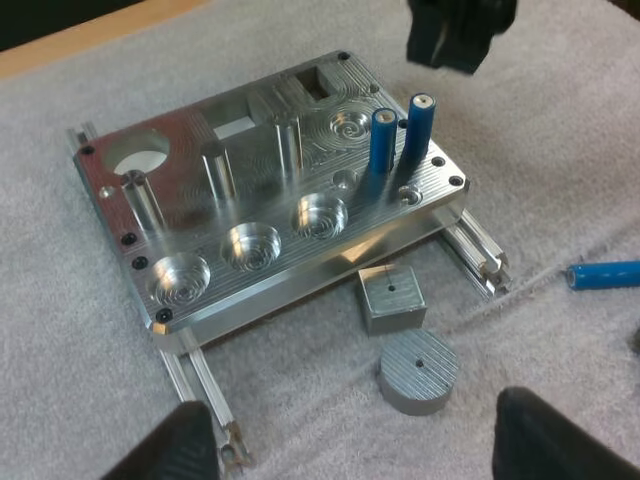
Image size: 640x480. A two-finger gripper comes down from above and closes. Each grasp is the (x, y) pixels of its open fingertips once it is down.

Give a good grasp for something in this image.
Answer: [[263, 153], [315, 148]]

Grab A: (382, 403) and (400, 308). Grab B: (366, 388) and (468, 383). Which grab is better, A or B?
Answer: B

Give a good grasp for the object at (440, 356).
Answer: [[365, 363], [469, 392]]

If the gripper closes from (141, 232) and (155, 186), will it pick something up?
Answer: Yes

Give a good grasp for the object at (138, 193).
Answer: [[117, 219], [173, 198]]

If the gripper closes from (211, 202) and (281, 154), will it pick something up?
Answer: No

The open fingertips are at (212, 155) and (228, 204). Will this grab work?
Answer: Yes

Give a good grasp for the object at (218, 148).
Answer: [[193, 185], [247, 173]]

